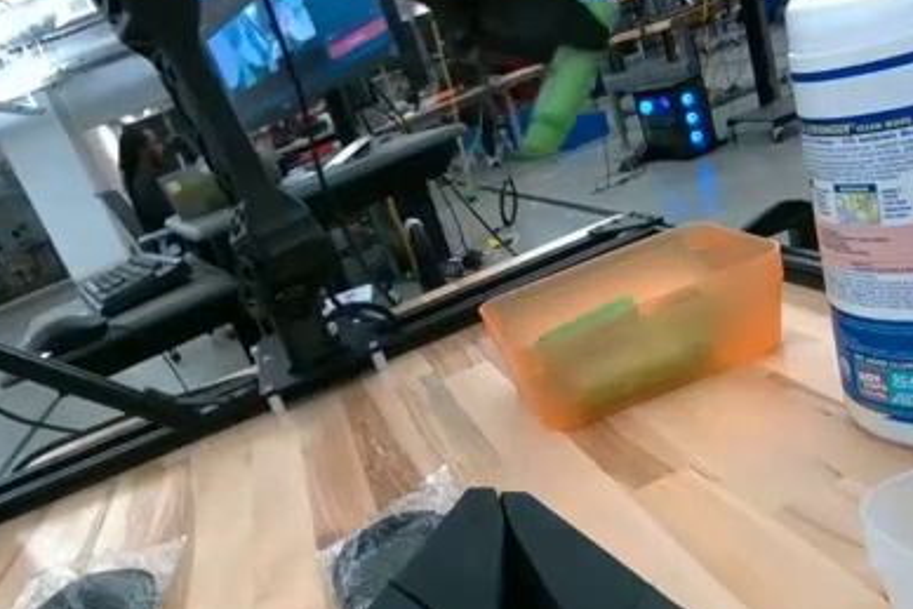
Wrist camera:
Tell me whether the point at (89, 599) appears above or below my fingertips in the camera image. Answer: below
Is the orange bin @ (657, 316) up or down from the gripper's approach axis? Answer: down
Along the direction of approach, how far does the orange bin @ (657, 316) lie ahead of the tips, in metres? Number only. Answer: 0.366
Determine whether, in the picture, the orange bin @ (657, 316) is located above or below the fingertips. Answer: above
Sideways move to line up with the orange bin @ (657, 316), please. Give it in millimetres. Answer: 132 to the right
